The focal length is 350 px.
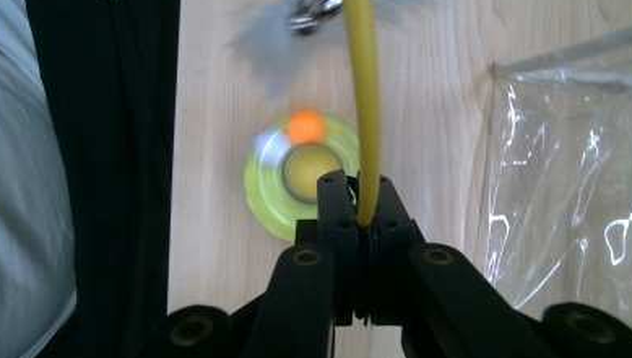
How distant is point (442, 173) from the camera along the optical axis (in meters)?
0.287

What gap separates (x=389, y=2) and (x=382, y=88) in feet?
0.223

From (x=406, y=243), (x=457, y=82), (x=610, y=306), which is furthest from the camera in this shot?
(x=610, y=306)

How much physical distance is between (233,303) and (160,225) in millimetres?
104

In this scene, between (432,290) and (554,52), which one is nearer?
(432,290)

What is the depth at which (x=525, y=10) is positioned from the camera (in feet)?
0.947

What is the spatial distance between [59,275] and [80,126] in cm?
12.7

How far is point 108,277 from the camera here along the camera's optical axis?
0.307 m

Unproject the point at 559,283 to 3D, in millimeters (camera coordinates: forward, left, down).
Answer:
(304, -213, 92)

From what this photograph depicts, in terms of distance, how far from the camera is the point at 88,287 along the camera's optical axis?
0.304 meters

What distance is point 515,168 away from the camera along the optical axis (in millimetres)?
294

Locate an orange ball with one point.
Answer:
(306,127)

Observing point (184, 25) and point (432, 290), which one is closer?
point (432, 290)

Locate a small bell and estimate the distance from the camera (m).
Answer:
(307, 4), 0.265 m

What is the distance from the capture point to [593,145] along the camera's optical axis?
302mm

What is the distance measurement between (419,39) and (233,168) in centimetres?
17.8

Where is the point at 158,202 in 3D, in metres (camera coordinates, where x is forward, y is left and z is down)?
(0.316, 0.140, 0.021)

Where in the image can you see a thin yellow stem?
[363, 77]

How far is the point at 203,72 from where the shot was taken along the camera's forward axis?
0.852 feet

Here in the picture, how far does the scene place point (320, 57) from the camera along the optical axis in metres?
0.270
